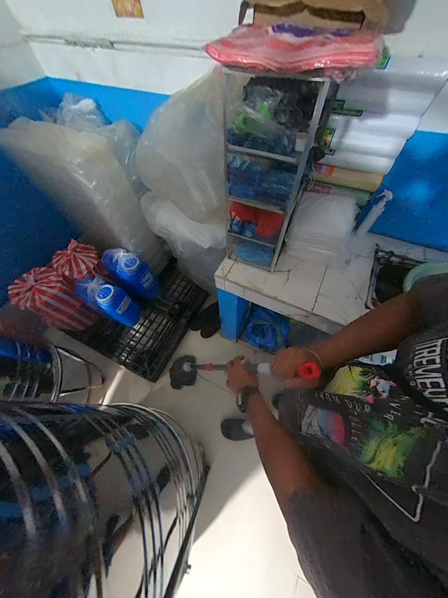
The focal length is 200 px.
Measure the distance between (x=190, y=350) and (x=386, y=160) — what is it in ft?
5.545

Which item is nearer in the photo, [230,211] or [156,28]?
[230,211]

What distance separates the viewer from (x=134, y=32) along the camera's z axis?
934 mm

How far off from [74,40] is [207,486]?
2698 millimetres

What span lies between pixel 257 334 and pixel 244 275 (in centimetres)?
65.9

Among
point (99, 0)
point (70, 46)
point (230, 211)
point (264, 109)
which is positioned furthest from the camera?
point (70, 46)

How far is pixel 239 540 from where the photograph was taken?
1194mm

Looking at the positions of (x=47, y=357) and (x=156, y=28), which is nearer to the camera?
(x=156, y=28)

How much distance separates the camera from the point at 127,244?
1443 millimetres

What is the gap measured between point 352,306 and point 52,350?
5.457 feet

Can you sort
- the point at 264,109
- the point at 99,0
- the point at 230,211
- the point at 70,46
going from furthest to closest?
1. the point at 70,46
2. the point at 99,0
3. the point at 230,211
4. the point at 264,109

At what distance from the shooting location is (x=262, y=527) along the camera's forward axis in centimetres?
125.5

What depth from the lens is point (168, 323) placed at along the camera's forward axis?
1.744 metres

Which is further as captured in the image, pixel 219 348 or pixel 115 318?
pixel 219 348

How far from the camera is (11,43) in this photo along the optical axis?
1.060 meters

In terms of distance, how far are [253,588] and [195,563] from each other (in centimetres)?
34.4

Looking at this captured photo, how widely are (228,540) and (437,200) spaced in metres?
2.131

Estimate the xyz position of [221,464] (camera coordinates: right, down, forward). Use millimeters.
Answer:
(-20, 1176, 1397)

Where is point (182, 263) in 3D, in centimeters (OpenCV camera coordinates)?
(-36.8, -31.5, 172.8)

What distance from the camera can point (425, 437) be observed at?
21.3cm

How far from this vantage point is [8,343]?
948mm

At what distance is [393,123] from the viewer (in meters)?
0.776

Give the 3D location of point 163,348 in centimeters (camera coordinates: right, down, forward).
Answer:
(-50.7, 41.8, 164.4)
